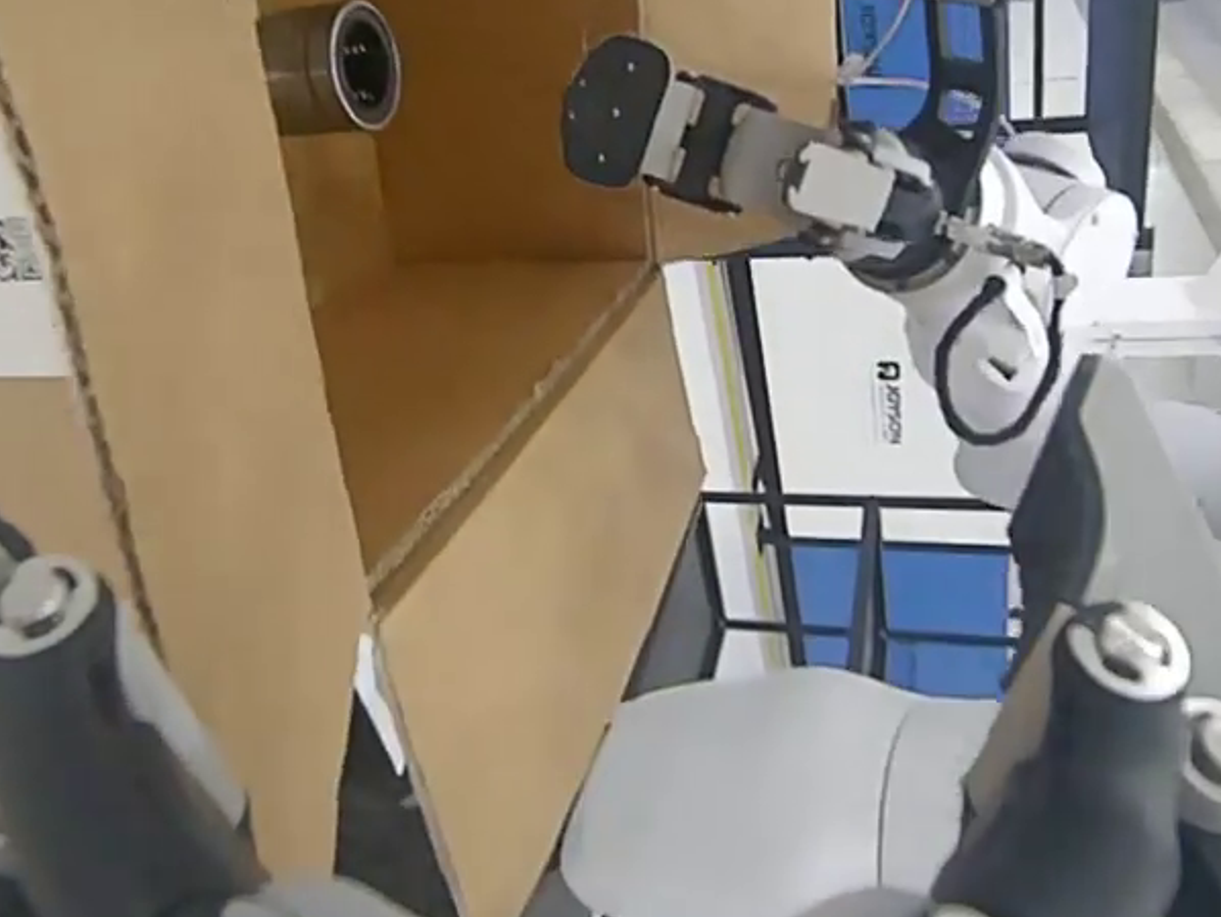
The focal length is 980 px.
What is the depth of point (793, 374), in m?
3.768
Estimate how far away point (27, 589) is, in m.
0.077
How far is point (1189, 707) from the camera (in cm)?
7.9
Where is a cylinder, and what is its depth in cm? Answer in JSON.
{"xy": [331, 60], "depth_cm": 39.3}
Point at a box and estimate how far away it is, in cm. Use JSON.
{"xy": [431, 276], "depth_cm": 51.6}
